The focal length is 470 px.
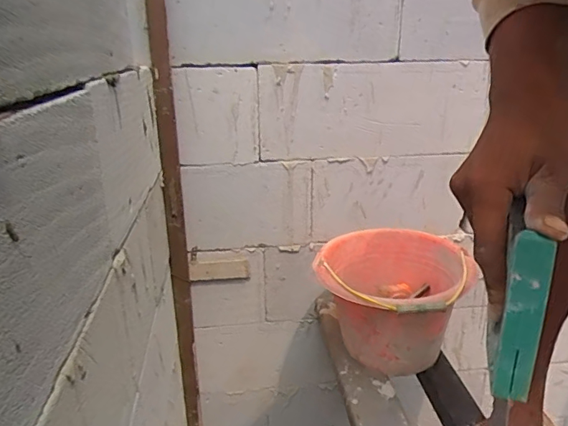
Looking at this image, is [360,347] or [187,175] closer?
[360,347]

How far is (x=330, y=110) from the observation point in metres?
1.021

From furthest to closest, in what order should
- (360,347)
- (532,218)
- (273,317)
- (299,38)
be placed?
(273,317) > (299,38) > (360,347) > (532,218)

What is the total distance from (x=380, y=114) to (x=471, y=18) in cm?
27.3

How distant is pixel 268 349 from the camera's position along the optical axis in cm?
121.6

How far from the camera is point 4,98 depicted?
0.308m

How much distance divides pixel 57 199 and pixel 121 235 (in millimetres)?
222

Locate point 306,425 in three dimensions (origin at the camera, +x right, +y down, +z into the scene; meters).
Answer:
(0.065, 0.603, 1.328)

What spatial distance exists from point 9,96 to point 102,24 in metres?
0.311

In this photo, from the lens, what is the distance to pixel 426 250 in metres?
0.982

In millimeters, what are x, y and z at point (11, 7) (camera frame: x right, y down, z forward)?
(-189, -142, 324)

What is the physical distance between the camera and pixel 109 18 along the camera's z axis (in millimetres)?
613

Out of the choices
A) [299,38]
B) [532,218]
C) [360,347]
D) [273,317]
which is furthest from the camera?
[273,317]

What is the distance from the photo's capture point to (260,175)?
3.438ft

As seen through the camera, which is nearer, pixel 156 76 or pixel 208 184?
pixel 156 76

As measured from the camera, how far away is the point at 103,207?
523 mm

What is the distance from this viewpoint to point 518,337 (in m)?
0.293

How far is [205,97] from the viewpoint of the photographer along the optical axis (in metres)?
0.979

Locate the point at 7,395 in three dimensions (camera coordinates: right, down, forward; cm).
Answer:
(-17.0, 11.2, 28.8)

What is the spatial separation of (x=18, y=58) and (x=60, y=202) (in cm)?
12.0

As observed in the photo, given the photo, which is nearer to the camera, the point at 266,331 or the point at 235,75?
the point at 235,75

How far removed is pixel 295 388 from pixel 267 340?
0.192 metres

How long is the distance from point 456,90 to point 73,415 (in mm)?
967
